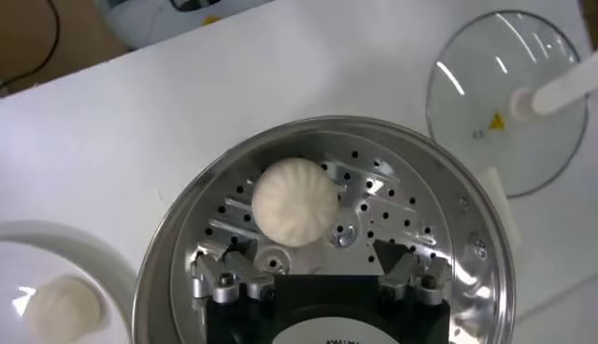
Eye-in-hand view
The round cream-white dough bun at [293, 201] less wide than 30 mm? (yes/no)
no
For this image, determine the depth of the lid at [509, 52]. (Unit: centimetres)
48.5 cm.
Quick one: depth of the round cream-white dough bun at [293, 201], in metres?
Close to 0.246 m.
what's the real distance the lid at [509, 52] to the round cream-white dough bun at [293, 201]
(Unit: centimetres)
About 46.7 cm, straight-line.
